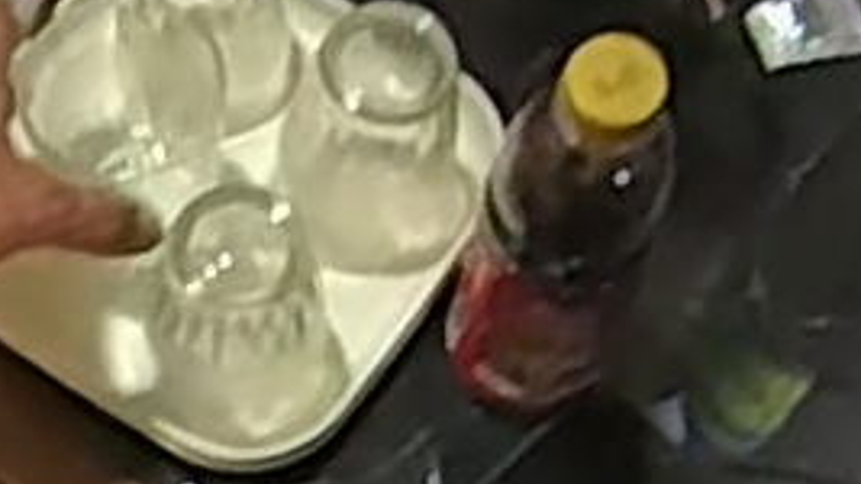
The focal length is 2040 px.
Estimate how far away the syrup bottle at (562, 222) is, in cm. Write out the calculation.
Edge pixels: (643, 35), (495, 406)
Physical size ~ 12.7 cm
Size in pixels = sqrt((643 - 495)**2 + (406 - 35)**2) = 399 px
Depth = focal length * physical size / size in pixels = 2040 * 12.7 / 399 = 64.9 cm
